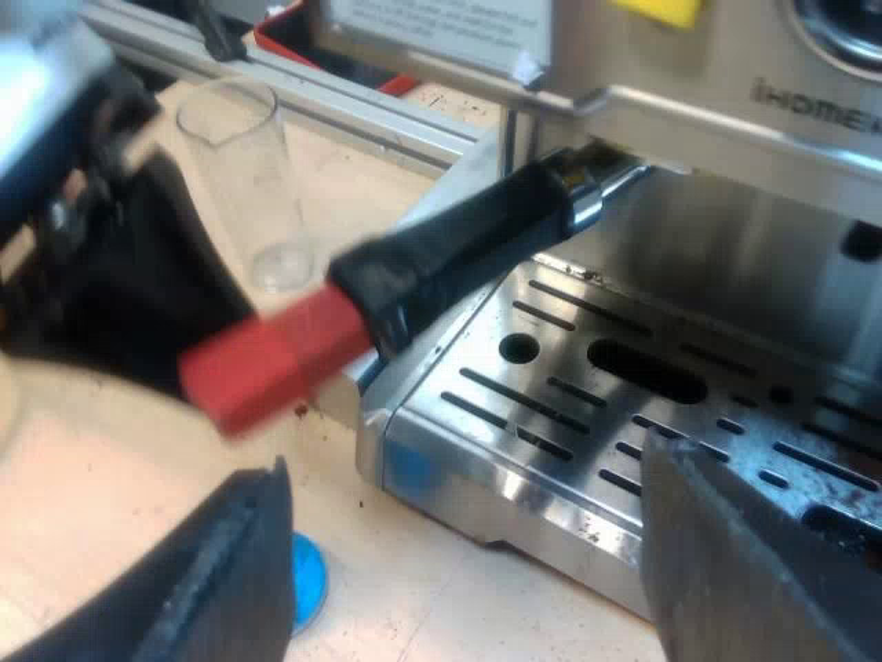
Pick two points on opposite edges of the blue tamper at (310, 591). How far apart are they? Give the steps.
True size: about 3.7 cm
Edges: (309, 538), (311, 623)
Apparent size = sqrt((311 - 309)^2 + (623 - 538)^2) = 85 px
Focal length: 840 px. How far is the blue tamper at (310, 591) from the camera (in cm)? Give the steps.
Depth = focal length * true size / apparent size = 840 * 3.7 / 85 = 36.6 cm
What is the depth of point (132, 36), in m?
0.665
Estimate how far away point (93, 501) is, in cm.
40.9
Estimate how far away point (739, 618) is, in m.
0.091
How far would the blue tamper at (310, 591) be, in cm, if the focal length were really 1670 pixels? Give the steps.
Depth = focal length * true size / apparent size = 1670 * 3.7 / 85 = 72.7 cm
